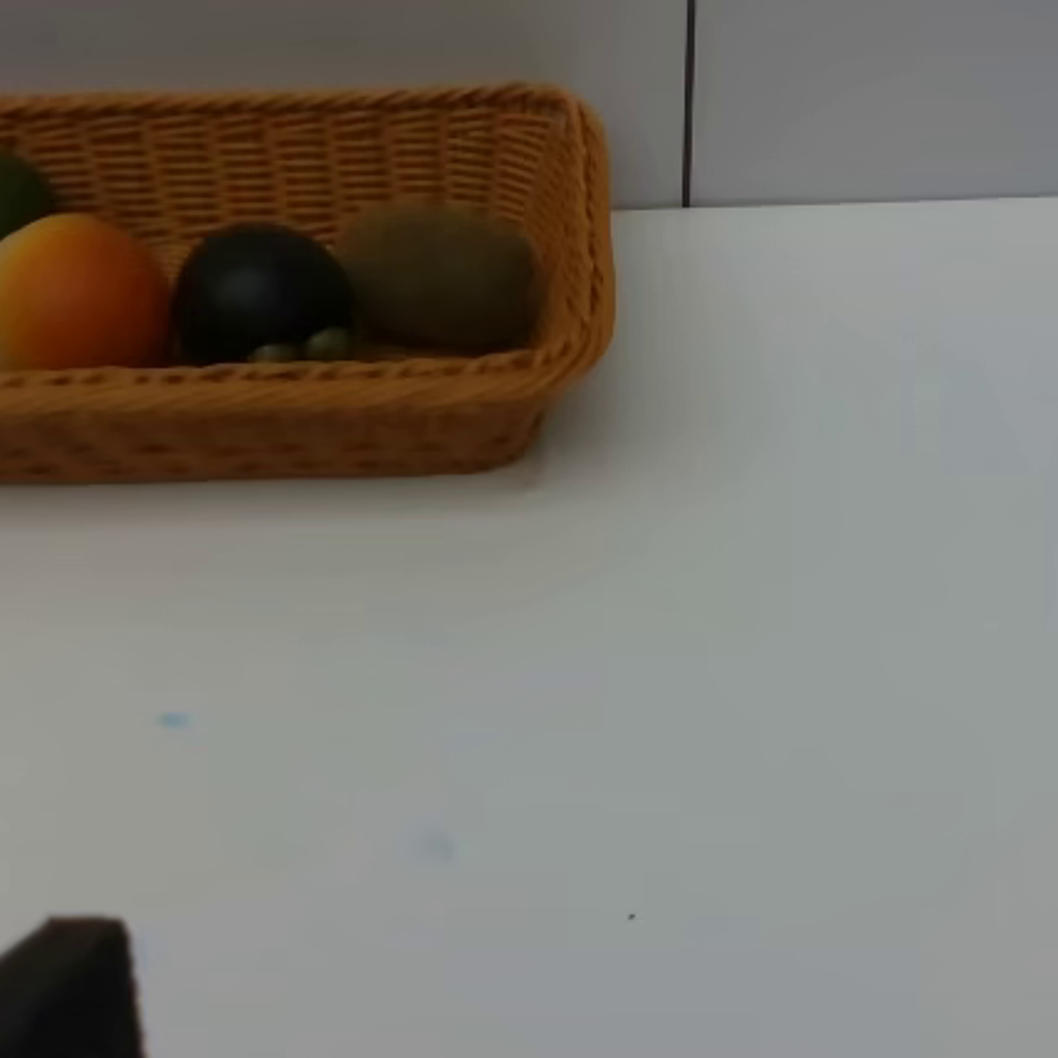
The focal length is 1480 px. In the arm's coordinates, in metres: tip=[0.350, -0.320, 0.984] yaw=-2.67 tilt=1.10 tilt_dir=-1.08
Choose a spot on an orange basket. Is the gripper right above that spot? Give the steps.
Orange basket: pixel (208, 409)
Going straight down, the gripper lands: below the picture
Offset right in the picture ≈ -0.141 m
Offset up in the picture ≈ 0.312 m
Picture right, in the arm's axes = (cos(yaw), sin(yaw)) = (cos(-2.67), sin(-2.67)) = (-0.891, -0.454)
Picture up, in the arm's axes = (-sin(yaw), cos(yaw)) = (0.454, -0.891)
Move = offset right · picture right + offset up · picture up = -0.141 · (-0.891, -0.454) + 0.312 · (0.454, -0.891) = (0.267, -0.214) m
New position = tip + move = (0.350, -0.320) + (0.267, -0.214) = (0.617, -0.534) m
Length of the move = √(0.267² + (-0.214)²) = 0.342 m
Lined up (within 0.02 m)? 0.342 ≥ 0.02, so no
